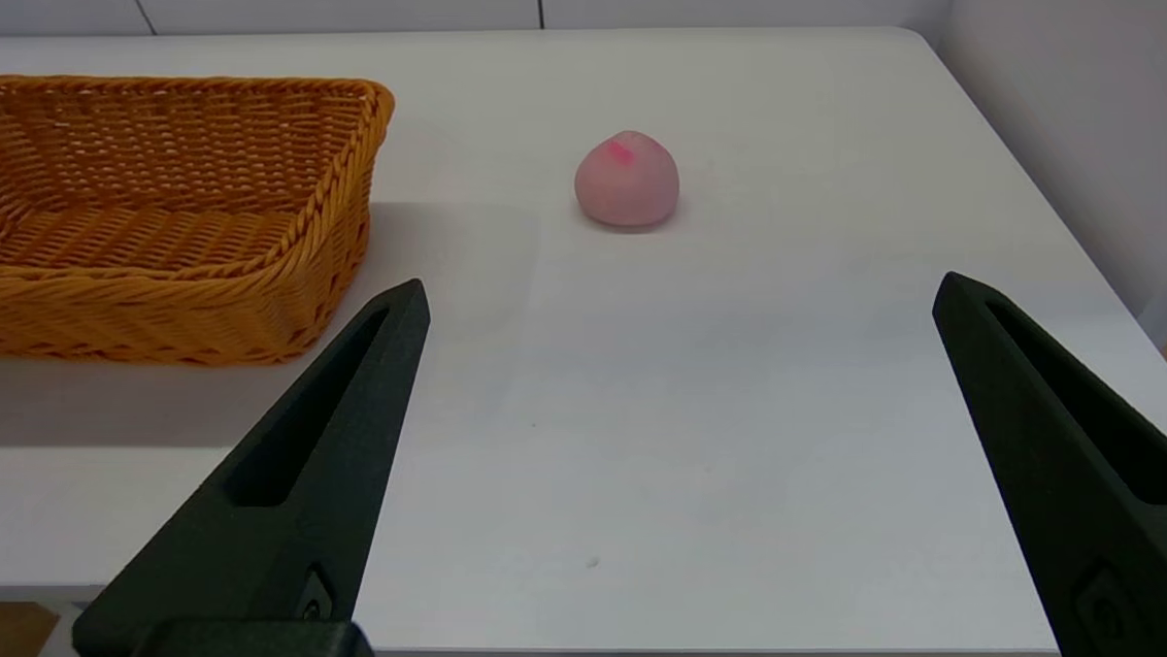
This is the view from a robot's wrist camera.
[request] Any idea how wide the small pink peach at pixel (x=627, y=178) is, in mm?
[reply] 65 mm
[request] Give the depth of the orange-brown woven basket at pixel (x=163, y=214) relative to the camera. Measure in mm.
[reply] 443 mm
